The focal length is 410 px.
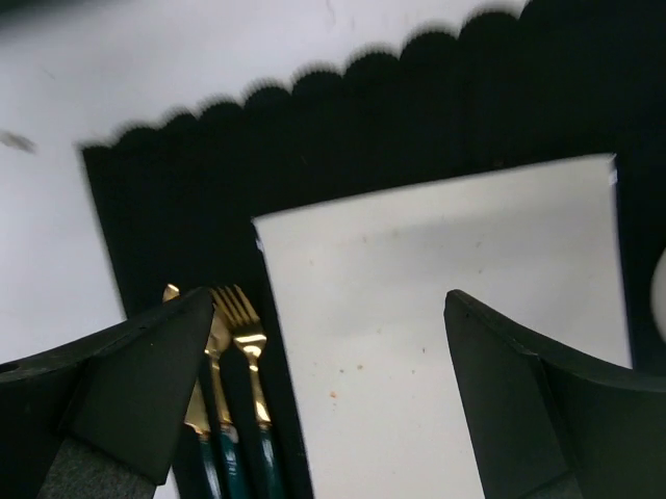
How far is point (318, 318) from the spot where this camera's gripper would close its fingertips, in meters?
0.126

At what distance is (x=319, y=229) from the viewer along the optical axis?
0.262 metres

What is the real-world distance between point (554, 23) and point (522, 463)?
25.3 cm

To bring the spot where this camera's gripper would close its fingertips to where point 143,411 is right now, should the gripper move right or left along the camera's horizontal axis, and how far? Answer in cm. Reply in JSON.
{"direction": "left", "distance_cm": 4.4}

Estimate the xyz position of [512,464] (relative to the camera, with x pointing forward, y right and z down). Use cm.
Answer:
(8.9, 3.7, 4.8)

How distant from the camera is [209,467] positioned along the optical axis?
302 millimetres

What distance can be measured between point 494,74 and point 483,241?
10.2cm

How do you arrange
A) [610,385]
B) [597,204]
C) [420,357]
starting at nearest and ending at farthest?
1. [610,385]
2. [597,204]
3. [420,357]

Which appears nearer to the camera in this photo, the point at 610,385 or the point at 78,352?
the point at 610,385

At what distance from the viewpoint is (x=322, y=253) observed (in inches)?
10.43

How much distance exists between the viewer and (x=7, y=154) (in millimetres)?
314

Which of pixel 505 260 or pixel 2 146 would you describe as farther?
pixel 2 146

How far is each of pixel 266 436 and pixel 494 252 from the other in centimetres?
20.4

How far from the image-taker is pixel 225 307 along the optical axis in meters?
0.285

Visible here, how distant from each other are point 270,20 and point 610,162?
0.229 meters

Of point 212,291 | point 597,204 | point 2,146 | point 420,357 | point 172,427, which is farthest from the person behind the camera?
point 2,146

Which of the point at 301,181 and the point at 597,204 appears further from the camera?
the point at 301,181

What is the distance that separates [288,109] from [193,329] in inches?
7.19

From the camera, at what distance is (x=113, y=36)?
0.290 metres

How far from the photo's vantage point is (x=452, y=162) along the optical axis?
0.255 meters

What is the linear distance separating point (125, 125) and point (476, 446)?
11.93 inches

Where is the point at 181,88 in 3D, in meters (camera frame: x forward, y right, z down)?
(0.285, -0.113, -0.111)

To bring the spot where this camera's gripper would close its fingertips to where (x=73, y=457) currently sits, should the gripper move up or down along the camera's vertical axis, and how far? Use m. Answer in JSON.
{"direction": "down", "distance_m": 0.020}

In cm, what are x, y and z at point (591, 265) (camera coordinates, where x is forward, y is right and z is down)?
(24.0, 14.8, 1.1)

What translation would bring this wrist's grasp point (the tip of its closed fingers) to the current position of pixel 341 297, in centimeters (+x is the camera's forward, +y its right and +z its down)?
(12.0, 0.6, 1.5)

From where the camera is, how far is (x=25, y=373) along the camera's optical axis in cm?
7.1

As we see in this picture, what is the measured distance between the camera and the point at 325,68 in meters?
0.268
